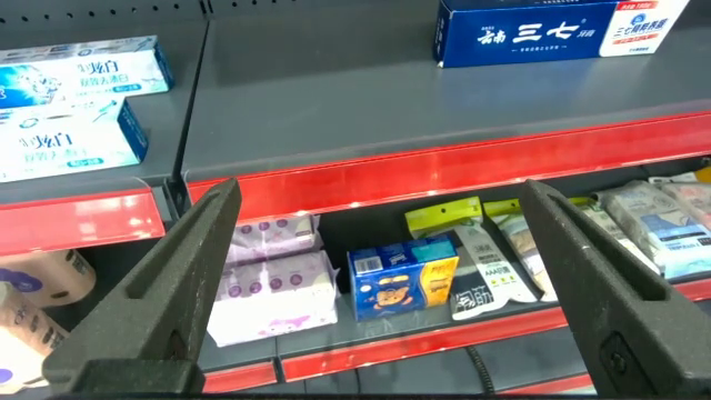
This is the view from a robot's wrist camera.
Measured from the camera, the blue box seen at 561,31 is 355mm away.
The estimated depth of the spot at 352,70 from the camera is 376mm.
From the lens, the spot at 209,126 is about 316mm away.
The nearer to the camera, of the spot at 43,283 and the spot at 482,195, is the spot at 43,283.
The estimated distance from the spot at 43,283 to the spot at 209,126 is 530mm.
